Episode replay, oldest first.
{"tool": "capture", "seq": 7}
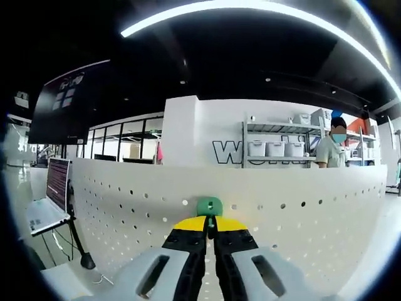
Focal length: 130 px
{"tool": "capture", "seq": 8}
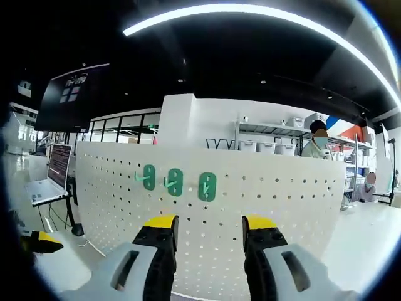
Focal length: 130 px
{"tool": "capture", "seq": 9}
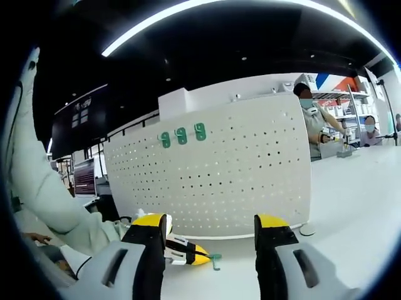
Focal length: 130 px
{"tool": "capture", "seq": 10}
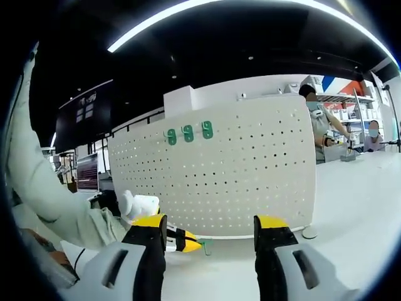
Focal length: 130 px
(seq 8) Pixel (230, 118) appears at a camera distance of 2.69 meters.
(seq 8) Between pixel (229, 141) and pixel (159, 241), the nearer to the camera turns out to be pixel (159, 241).
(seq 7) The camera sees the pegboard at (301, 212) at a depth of 0.11 meters.
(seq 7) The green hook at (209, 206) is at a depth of 0.12 meters.
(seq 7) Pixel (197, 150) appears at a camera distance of 2.69 meters.
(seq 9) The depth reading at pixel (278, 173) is 0.29 meters.
